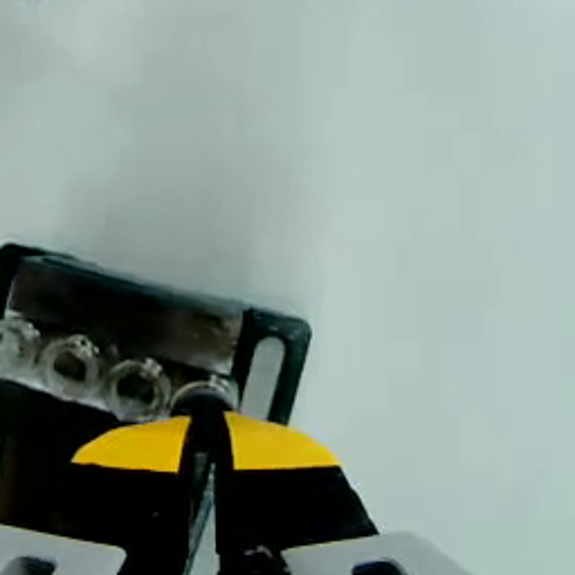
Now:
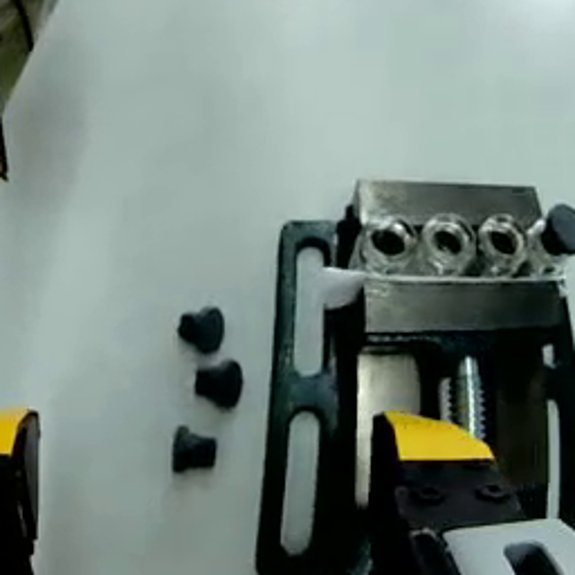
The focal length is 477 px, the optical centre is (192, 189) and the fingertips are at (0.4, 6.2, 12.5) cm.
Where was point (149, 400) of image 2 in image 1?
out of view
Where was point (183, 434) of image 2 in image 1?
out of view
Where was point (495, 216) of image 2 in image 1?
[141, 357]
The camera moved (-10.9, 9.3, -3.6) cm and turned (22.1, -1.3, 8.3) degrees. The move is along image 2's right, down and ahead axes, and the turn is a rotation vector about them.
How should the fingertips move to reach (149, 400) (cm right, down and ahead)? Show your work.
Same point in image 1: out of view, so can't triangulate
Estimated depth ≈ 17.7 cm
Right of the camera ≈ -1.7 cm
Down from the camera ≈ 8.4 cm
From the fingertips = (right, down, depth) - fingertips = (-1.7, 8.4, 17.7) - (0.4, 6.2, 12.5) = (-2.1, 2.2, 5.2) cm
Would the fingertips close on that exact spot? no
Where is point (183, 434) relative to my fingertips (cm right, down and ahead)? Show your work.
Same point in image 1: out of view, so can't triangulate
Estimated depth ≈ 16.0 cm
Right of the camera ≈ -0.3 cm
Down from the camera ≈ 9.1 cm
From the fingertips = (right, down, depth) - fingertips = (-0.3, 9.1, 16.0) - (0.4, 6.2, 12.5) = (-0.7, 2.9, 3.5) cm
Would the fingertips close on that exact spot? no
